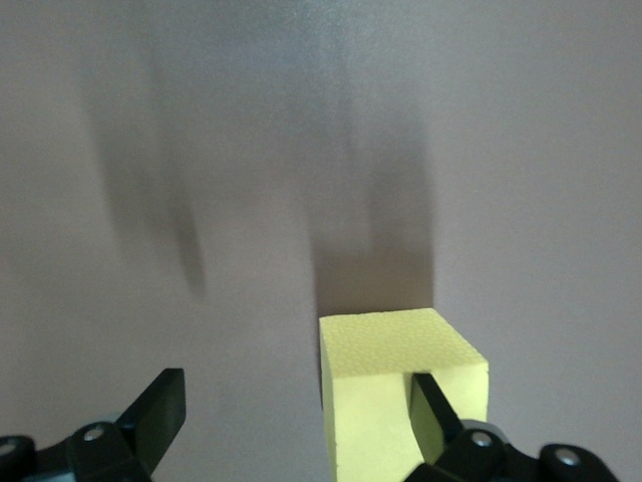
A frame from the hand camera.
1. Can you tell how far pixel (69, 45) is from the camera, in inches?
7.0 inches
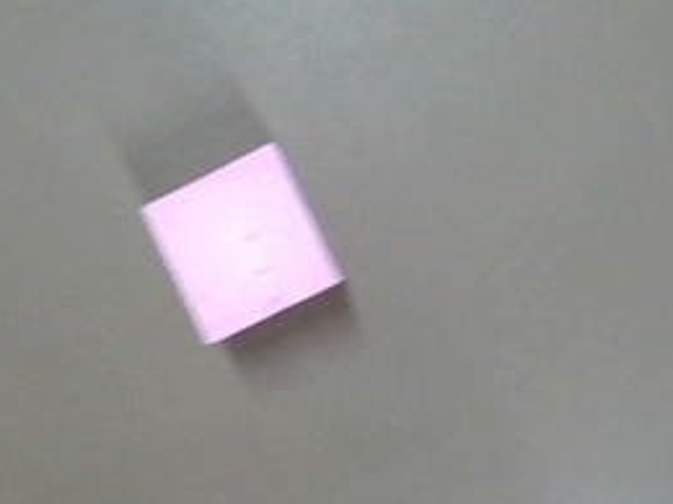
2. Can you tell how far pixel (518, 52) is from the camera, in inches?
18.3 inches
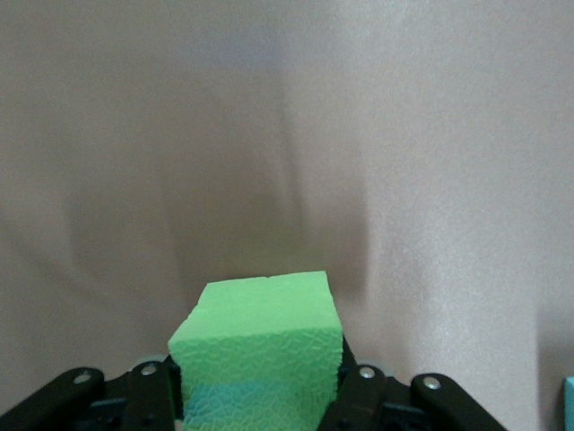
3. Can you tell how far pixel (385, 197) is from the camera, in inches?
6.2 inches
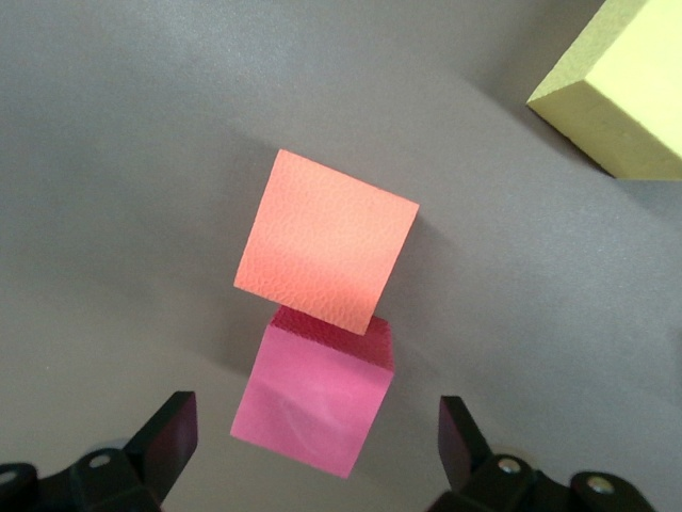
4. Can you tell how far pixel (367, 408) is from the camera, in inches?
7.3 inches
